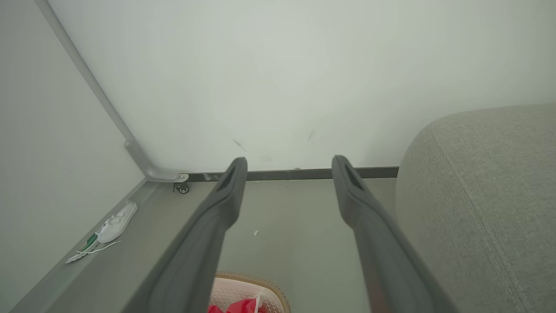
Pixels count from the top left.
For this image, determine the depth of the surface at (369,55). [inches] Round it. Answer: about 20 in
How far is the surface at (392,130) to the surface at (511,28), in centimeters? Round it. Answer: about 31 cm
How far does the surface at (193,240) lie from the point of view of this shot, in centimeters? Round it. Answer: about 7 cm
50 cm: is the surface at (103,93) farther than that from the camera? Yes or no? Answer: yes
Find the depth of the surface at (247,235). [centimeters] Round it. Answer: about 66 cm
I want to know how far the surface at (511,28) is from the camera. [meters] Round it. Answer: about 0.41 m
